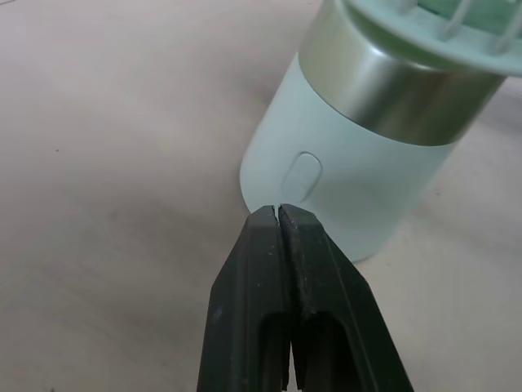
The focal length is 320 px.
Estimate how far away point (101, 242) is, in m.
0.124
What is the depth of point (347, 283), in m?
0.063
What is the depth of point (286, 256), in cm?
7.0
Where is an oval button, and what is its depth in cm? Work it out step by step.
Pixel: (304, 175)
Endpoints: (289, 171), (315, 184)
Size in pixels = √((315 − 289)² + (184 − 171)²) = 29 px
Real size ≈ 1.1 cm
Depth = focal length × real size / size in pixels = 320 × 1.1 / 29 = 12.1 cm
